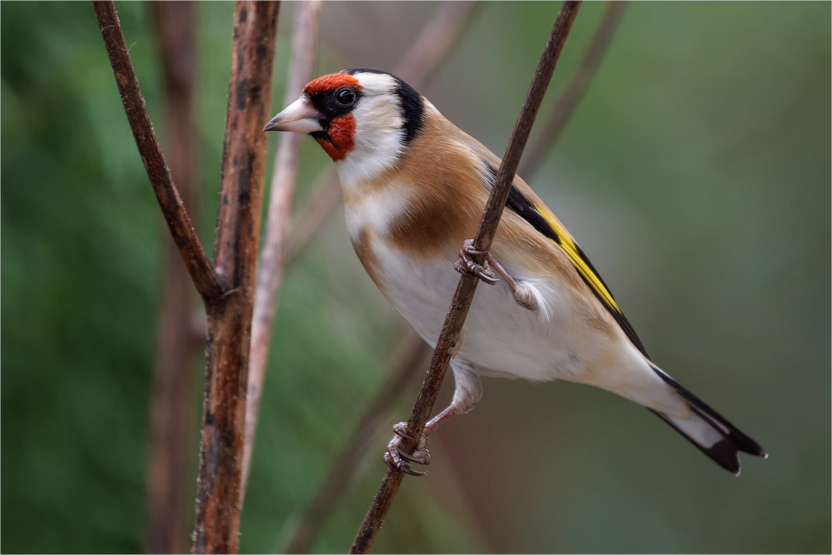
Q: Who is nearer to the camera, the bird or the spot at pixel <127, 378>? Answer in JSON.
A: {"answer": "bird"}
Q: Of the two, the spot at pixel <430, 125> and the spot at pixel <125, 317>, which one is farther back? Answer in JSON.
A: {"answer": "spot at pixel <125, 317>"}
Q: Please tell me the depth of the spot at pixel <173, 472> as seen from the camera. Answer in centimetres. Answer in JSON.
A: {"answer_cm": 23.8}
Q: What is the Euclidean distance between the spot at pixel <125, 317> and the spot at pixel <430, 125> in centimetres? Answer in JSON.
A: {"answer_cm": 11.7}
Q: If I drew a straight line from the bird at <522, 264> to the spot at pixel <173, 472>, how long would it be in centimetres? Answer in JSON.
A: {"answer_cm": 9.7}
